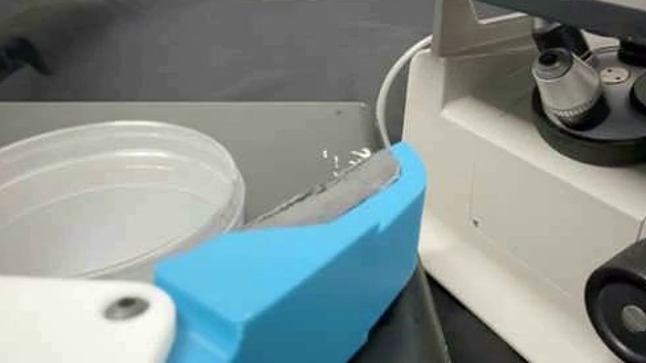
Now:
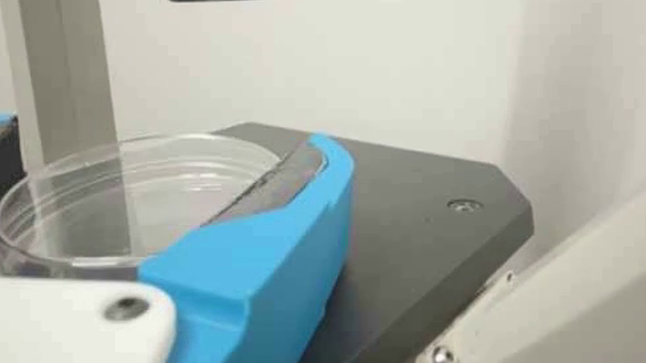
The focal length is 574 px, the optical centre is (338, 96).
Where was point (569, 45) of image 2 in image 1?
out of view
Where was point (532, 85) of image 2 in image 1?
out of view
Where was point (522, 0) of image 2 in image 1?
out of view
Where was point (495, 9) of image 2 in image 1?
out of view
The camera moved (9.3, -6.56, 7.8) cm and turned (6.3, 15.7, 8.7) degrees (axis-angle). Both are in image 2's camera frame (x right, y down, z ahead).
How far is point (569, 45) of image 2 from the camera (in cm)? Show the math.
In image 1: out of view, so can't triangulate
Depth by eye ~ 44.5 cm
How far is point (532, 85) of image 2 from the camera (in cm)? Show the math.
In image 1: out of view, so can't triangulate
Depth by eye ~ 46.4 cm
